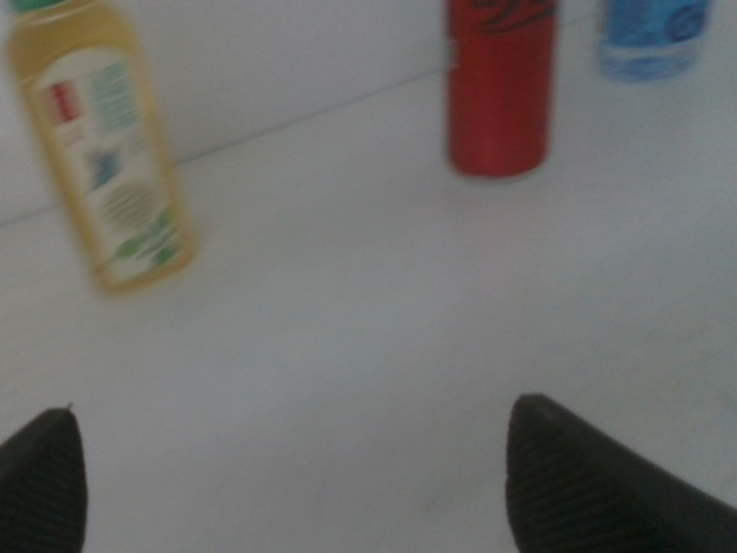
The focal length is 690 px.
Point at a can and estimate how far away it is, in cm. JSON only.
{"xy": [498, 85], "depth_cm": 34.6}
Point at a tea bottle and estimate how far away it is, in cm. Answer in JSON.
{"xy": [99, 146], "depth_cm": 33.6}
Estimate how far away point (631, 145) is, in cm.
41.9
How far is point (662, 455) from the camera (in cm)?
24.3
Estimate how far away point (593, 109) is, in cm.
47.0
